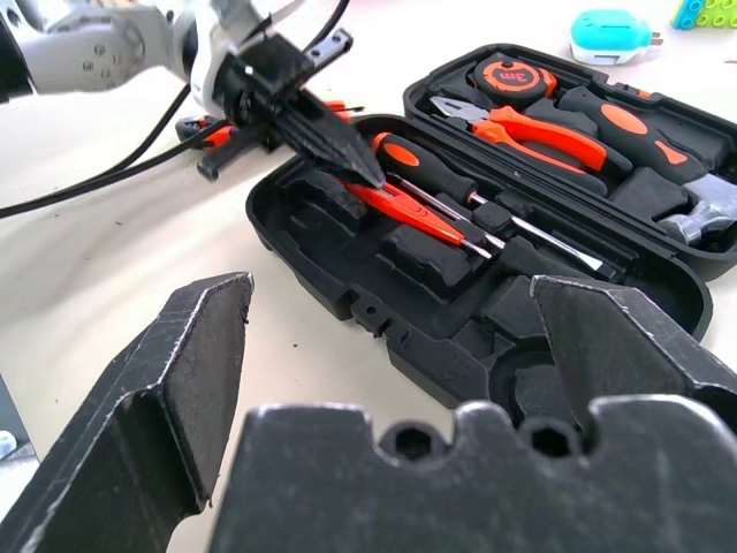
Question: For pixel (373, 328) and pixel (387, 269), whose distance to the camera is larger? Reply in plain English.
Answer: Of pixel (373, 328) and pixel (387, 269), the more remote from the camera is pixel (387, 269).

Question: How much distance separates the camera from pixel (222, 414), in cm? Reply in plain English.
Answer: From the viewpoint of this photo, pixel (222, 414) is 7.8cm away.

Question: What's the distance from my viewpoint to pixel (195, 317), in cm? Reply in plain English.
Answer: By my estimate, pixel (195, 317) is 6.9cm from the camera.

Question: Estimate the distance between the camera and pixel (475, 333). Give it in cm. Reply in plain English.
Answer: The range from the camera to pixel (475, 333) is 23.3cm.

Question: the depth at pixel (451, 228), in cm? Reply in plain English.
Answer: The depth at pixel (451, 228) is 26.2cm.

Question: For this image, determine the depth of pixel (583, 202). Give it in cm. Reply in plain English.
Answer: The camera's distance to pixel (583, 202) comes out to 26.7cm.

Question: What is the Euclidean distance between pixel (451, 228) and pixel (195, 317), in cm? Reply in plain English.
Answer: The distance of pixel (451, 228) from pixel (195, 317) is about 21.0cm.

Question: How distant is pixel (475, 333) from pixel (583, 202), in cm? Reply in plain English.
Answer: Straight-line distance, pixel (583, 202) to pixel (475, 333): 10.9cm.

